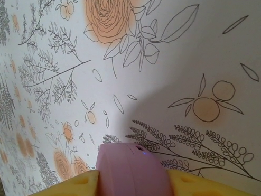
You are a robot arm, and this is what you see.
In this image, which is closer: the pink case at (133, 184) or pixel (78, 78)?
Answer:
the pink case at (133, 184)
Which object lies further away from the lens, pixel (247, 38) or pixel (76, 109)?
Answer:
pixel (76, 109)
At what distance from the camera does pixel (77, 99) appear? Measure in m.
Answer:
around 0.160 m
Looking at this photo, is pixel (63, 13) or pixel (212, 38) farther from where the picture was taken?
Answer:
pixel (63, 13)
